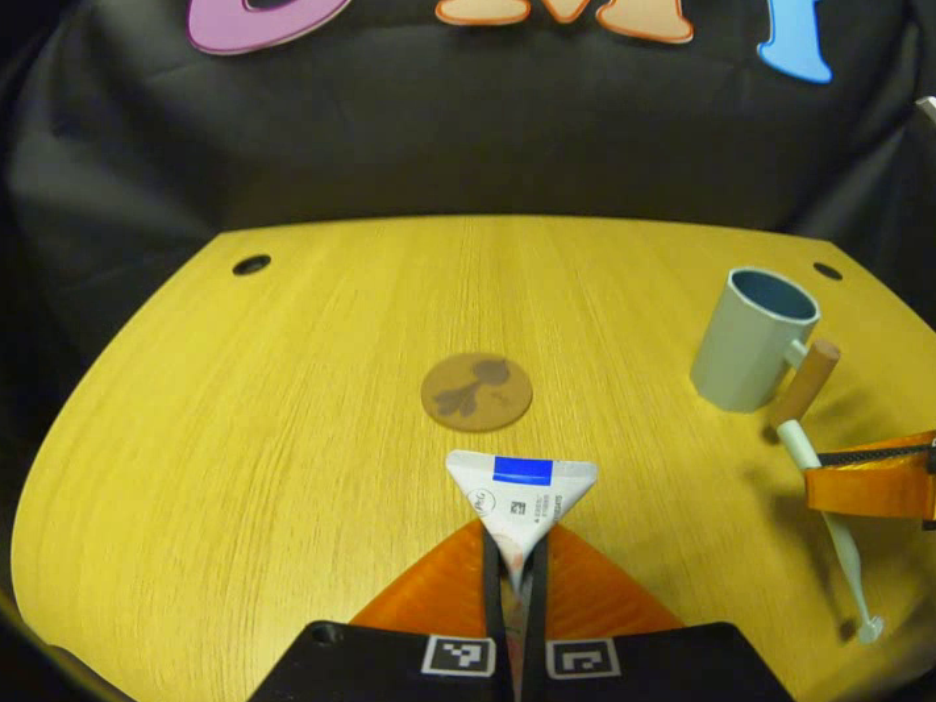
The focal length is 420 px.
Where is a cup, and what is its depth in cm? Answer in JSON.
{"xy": [749, 340], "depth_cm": 25.8}
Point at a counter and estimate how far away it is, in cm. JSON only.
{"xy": [233, 501], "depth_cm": 20.3}
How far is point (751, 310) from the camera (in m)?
0.246
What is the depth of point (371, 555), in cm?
19.2
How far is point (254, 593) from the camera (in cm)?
15.8
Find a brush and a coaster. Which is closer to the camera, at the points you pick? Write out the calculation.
Brush: pixel (839, 527), depth ≈ 15.4 cm
Coaster: pixel (475, 391), depth ≈ 30.0 cm
Comparison: 15.4 < 30.0
Answer: brush
